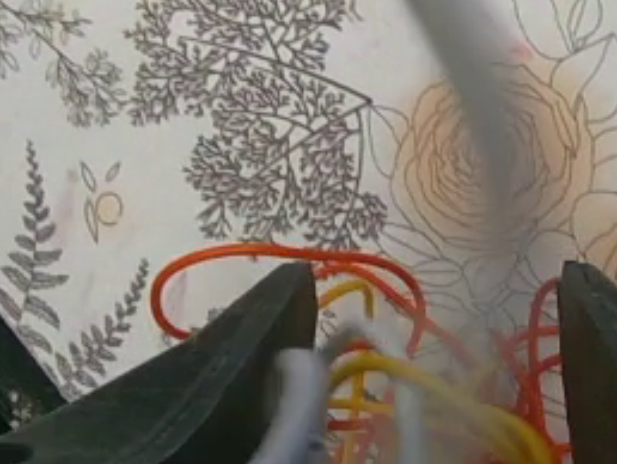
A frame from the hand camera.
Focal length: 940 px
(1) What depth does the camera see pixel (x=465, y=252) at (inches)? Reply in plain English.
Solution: Depth: 7.5 inches.
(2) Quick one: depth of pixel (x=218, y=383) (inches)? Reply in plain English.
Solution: About 3.9 inches.
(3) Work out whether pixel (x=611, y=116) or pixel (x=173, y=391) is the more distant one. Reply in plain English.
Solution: I'd go with pixel (x=611, y=116).
